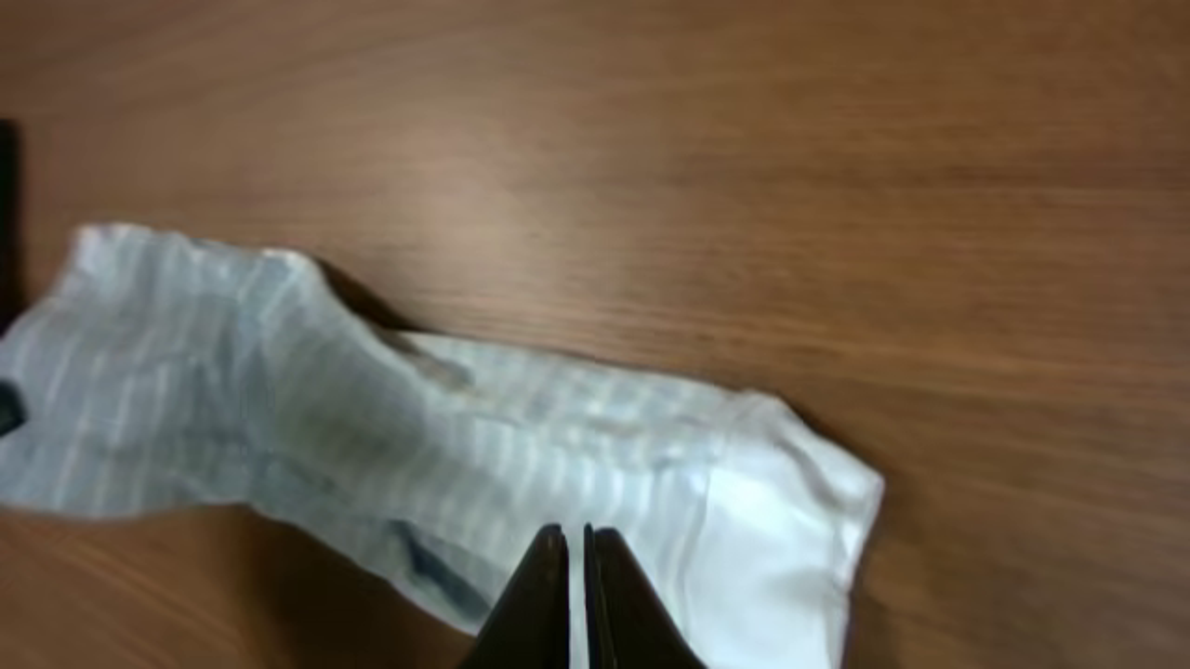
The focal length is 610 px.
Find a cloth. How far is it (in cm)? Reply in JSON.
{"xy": [216, 393], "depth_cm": 24.2}
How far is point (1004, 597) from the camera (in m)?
0.141
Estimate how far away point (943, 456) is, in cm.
14.8
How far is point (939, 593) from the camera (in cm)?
14.7
